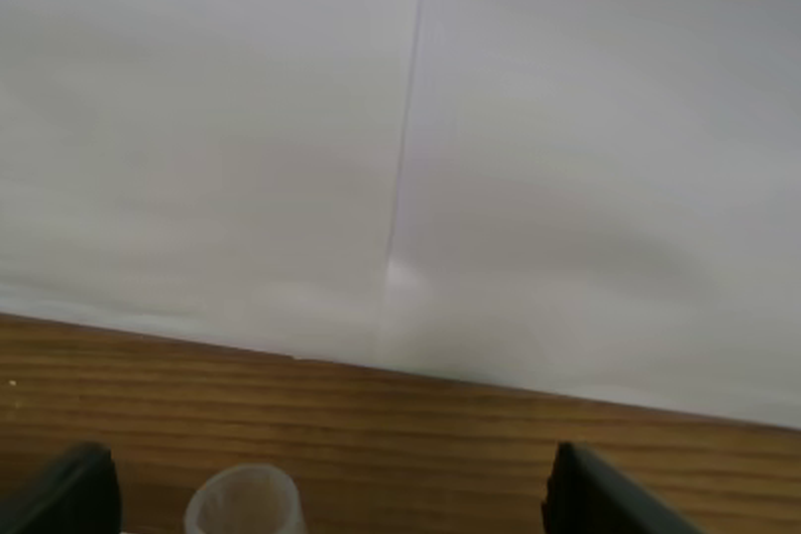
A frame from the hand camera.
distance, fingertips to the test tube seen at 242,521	15 cm
